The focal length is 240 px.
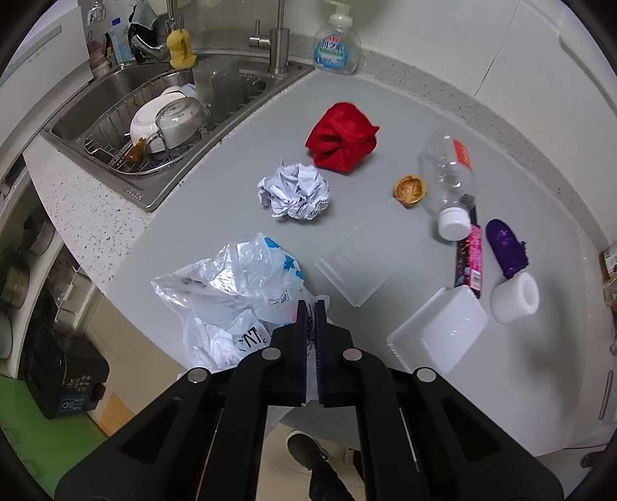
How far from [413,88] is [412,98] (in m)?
0.03

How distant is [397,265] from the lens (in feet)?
0.65

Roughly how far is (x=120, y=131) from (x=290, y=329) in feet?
1.80

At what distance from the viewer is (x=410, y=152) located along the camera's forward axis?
0.27 m

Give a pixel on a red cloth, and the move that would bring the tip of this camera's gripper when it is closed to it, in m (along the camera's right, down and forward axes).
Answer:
(341, 141), offset (0.032, -0.137, 0.075)

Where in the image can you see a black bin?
(66, 378)

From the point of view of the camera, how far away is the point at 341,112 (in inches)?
7.94

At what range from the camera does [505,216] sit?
249 millimetres

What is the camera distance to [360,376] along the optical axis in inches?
2.68

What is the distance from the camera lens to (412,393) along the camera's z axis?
6.3cm

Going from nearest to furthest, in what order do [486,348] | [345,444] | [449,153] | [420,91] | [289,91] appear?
[345,444]
[486,348]
[449,153]
[289,91]
[420,91]

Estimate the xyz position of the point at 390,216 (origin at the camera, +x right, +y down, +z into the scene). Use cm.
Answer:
(8.1, -3.2, 22.0)

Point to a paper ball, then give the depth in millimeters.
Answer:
[295, 191], 174 millimeters

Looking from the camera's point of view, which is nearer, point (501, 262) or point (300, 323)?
point (300, 323)

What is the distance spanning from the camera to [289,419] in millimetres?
139

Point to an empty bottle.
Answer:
[447,181]

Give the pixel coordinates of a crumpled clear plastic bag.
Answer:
(235,293)

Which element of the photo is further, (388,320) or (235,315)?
(388,320)

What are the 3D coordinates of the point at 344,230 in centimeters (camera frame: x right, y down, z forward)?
(3.3, -1.8, 20.8)

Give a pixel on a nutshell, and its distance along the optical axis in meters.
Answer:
(410, 190), 0.227 meters

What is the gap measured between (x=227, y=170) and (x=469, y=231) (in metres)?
0.24

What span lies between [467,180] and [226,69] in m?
0.36

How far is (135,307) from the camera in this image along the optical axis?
15.9cm
